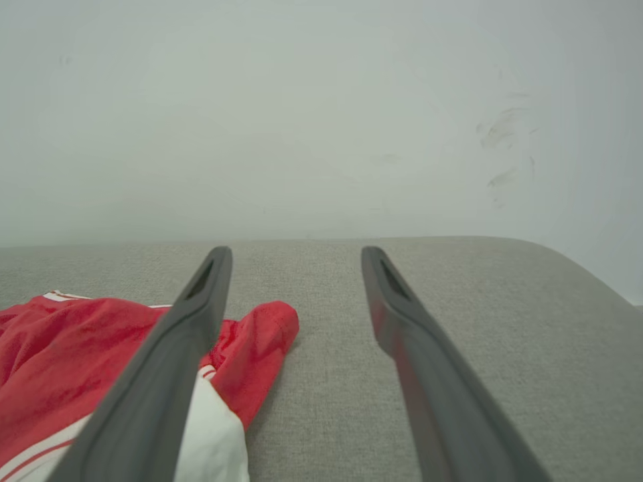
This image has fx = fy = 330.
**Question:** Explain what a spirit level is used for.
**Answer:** A spirit level is used to check whether a surface is perfectly horizontal or vertical.

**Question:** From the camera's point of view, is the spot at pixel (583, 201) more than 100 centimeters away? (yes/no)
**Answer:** No.

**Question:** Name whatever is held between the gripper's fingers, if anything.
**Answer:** Nothing

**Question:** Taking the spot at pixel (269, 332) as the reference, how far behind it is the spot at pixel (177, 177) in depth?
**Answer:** 35.6 centimeters.

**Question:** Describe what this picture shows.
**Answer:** Two dark gripper fingers reach over a grey surface with a crumpled red and white piece of fabric on the left and a pale, slightly marked wall behind.

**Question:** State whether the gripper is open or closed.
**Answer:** Open

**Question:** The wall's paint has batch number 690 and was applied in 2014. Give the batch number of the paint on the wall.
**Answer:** The wall's paint has batch number 690.

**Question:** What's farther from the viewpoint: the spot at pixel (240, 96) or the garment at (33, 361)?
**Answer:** The spot at pixel (240, 96).

